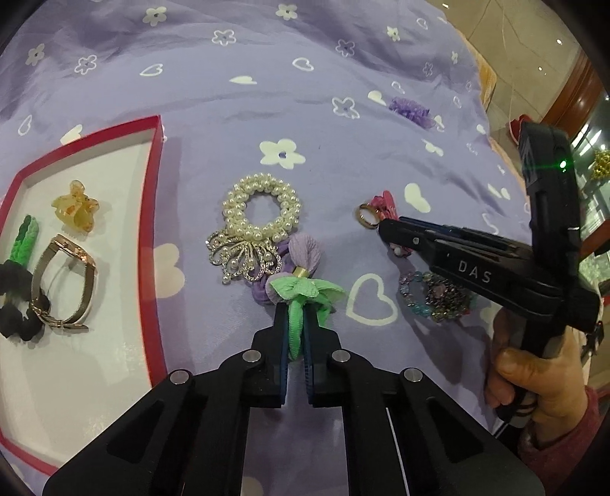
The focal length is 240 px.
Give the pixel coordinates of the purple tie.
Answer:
(301, 252)

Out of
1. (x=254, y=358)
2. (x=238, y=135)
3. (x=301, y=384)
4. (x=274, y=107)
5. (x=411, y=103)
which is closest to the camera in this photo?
(x=254, y=358)

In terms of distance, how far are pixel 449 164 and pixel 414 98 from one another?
0.282 meters

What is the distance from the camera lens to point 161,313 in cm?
11.9

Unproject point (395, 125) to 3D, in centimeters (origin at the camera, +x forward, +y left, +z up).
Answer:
(28.7, -14.9, 18.4)

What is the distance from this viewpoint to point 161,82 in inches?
8.41

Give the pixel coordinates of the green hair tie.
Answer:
(295, 324)

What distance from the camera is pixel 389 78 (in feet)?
1.294

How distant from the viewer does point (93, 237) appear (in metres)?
0.131

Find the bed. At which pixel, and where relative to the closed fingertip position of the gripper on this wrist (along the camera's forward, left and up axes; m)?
(267,95), offset (0.111, 0.032, 0.224)

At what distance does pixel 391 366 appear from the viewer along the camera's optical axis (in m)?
0.127

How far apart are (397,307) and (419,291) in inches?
1.20

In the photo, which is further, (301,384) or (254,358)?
(301,384)

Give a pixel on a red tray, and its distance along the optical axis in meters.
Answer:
[146, 213], 0.130 meters

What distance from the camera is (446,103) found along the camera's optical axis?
441 mm

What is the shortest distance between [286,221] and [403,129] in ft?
0.860

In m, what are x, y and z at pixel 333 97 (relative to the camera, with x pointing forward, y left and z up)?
(0.276, -0.055, 0.216)

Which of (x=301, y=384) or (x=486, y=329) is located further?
(x=486, y=329)

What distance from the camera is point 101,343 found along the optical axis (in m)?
0.100

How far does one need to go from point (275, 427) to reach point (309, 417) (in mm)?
19

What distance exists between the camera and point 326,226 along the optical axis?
0.574 feet
